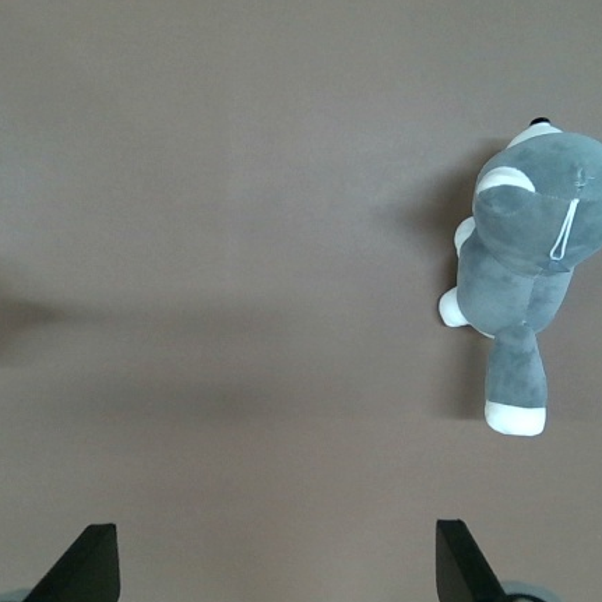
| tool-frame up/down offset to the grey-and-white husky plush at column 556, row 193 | Up: 13.6 cm |
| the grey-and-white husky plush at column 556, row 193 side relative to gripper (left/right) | Right |
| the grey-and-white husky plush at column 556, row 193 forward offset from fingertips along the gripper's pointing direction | 24.7 cm |
